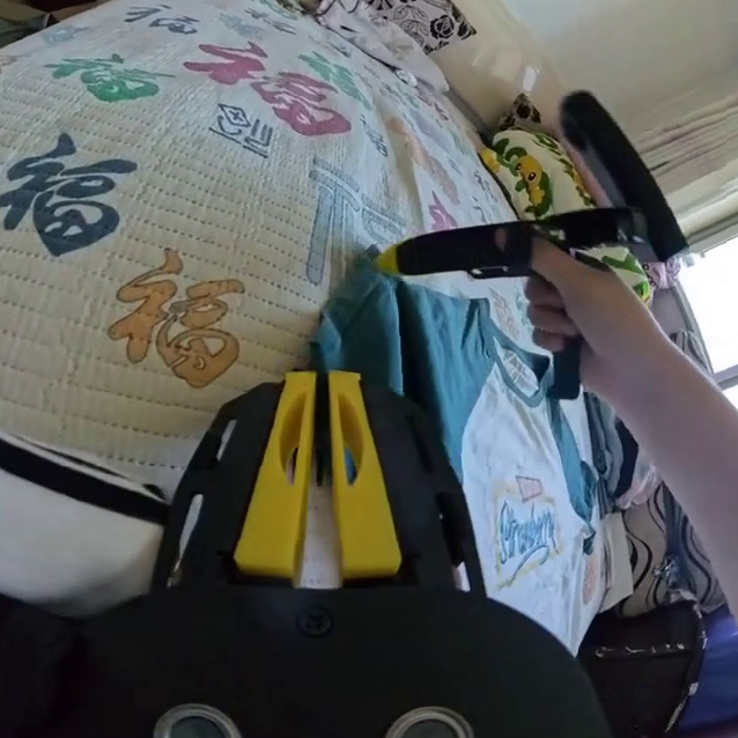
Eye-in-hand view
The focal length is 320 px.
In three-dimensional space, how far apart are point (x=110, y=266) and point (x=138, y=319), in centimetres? Approximately 3.7 cm.
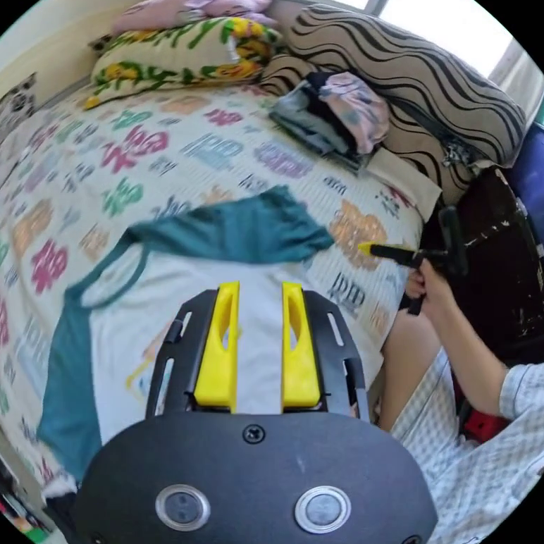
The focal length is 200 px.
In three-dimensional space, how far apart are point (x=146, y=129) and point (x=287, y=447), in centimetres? Approximately 65.0 cm.
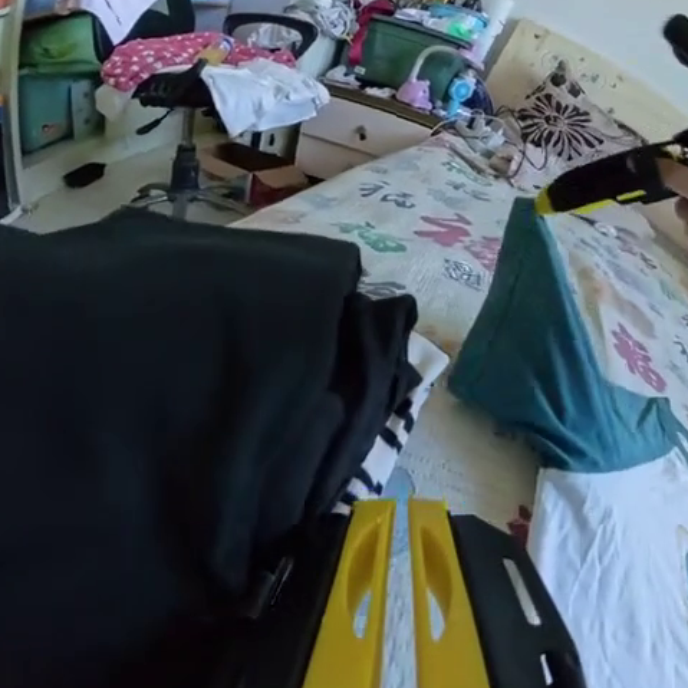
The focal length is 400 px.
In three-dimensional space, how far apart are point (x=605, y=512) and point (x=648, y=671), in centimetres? Approximately 16.8 cm.
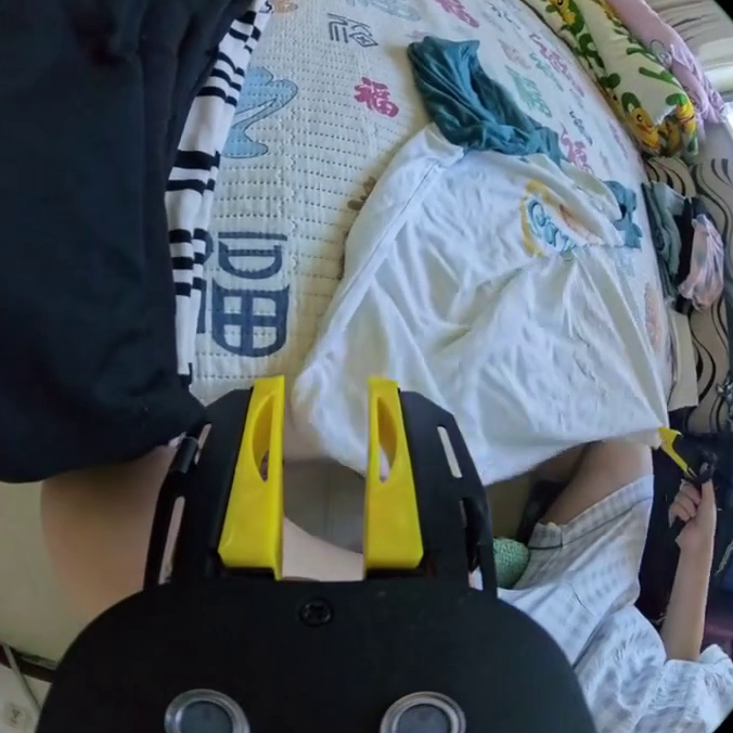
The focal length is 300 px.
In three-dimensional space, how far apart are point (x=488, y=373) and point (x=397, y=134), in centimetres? Approximately 30.5 cm.
